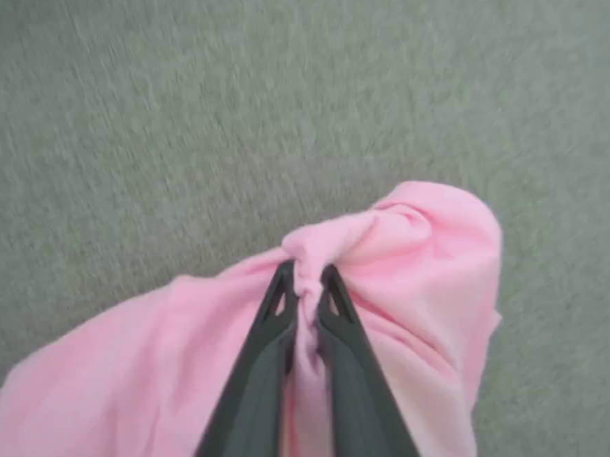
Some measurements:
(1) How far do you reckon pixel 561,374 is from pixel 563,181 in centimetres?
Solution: 9.7 centimeters
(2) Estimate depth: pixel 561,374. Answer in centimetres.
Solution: 16.6 centimeters
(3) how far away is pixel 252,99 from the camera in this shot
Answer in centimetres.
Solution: 14.0 centimeters
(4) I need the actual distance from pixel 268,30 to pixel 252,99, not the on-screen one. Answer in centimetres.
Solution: 3.0 centimeters
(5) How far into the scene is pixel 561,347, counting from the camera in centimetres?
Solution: 16.6 centimeters
